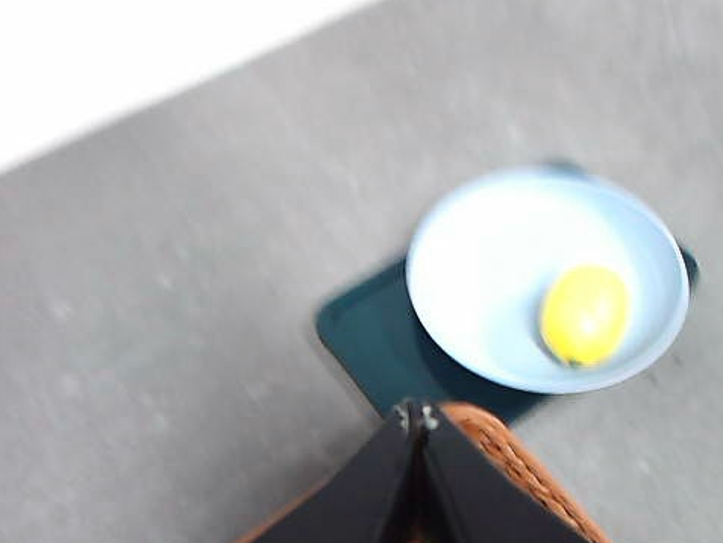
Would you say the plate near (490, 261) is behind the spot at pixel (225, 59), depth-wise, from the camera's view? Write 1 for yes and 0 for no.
0
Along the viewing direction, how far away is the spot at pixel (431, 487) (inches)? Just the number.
4.0
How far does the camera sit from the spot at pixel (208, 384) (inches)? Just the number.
20.3
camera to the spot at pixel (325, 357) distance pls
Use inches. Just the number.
20.4
